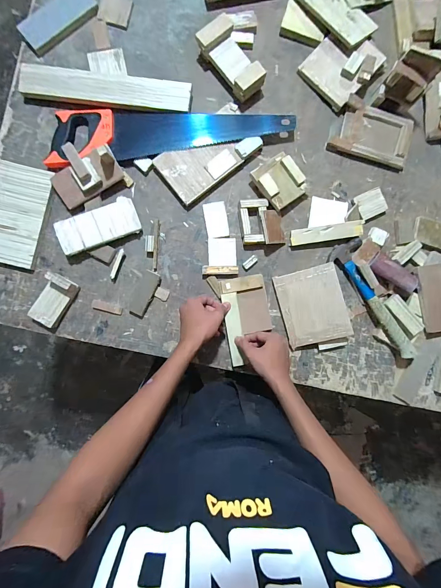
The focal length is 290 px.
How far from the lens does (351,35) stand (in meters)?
0.613

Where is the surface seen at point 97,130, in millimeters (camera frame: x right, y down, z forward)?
(-256, -343, 605)

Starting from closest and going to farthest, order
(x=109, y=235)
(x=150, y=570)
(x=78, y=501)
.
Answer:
(x=150, y=570) → (x=78, y=501) → (x=109, y=235)

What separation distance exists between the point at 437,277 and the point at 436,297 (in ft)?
0.144

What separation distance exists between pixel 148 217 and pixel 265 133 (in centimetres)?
32.7

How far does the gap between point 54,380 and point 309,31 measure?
1684 mm

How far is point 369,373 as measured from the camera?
65.8 centimetres

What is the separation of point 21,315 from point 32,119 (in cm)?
42.6

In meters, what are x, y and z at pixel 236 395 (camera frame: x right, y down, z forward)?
(0.030, 0.187, 0.533)

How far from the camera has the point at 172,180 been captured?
61.9 cm

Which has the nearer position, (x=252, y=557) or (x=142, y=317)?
(x=252, y=557)

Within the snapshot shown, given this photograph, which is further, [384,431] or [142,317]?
[384,431]

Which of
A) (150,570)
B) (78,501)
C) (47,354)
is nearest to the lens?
(150,570)

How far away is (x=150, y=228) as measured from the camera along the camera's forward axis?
2.093 ft

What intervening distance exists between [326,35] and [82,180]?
0.625m

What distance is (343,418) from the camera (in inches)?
59.15

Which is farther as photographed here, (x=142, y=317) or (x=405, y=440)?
(x=405, y=440)

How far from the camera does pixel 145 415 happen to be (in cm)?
41.6

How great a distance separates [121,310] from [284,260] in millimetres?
378

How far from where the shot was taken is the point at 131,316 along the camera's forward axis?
63.3cm

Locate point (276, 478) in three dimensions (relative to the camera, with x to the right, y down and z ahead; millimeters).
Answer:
(59, 196, 307)

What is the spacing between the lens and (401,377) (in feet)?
2.167

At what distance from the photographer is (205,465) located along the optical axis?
1.035 feet
